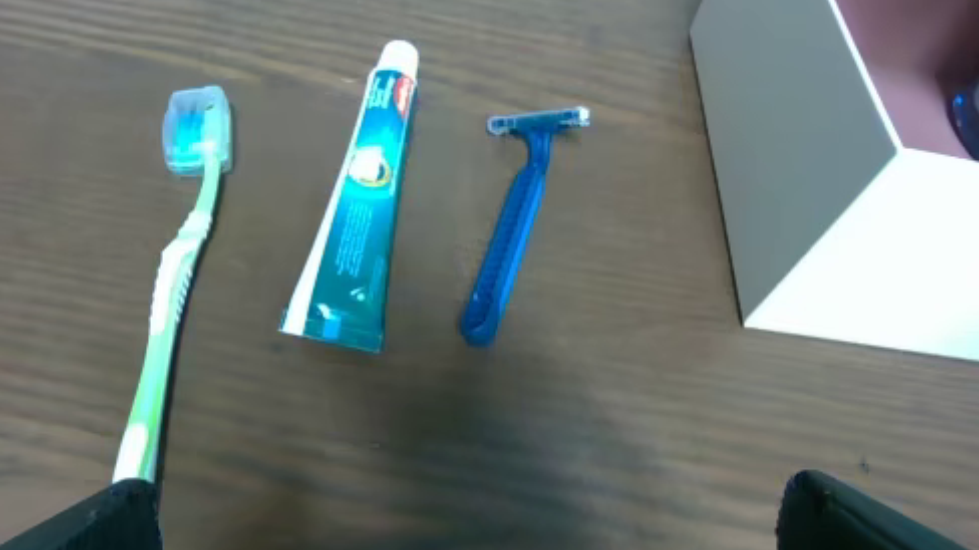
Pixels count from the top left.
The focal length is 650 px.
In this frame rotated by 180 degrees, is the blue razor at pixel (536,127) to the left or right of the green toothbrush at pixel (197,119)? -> left
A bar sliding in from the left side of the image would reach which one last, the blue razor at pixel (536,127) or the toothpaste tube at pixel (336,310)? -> the blue razor
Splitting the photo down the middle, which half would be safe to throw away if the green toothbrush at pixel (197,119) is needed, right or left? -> right
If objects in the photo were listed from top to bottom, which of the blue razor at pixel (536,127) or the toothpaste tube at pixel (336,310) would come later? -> the toothpaste tube
